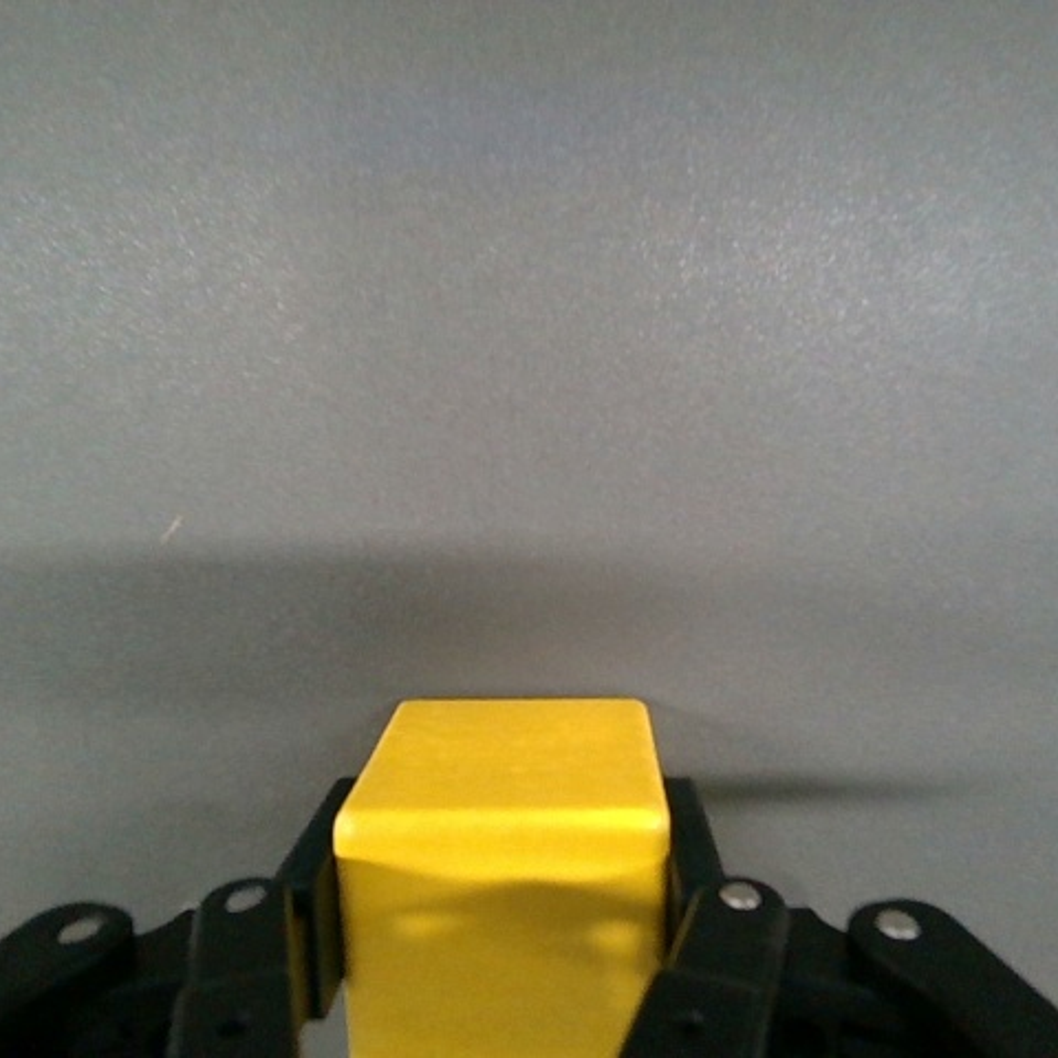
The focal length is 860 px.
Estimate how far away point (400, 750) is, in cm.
14.5
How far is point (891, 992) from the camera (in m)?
0.099
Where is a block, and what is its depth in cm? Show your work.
Position in the image: (503, 851)
Endpoints: (338, 878), (668, 878)
Span in the image = 668 - 338 = 330 px
True span: about 4.8 cm
Distance from the camera = focal length * true span / span in the image = 860 * 4.8 / 330 = 12.5 cm
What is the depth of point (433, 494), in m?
0.169
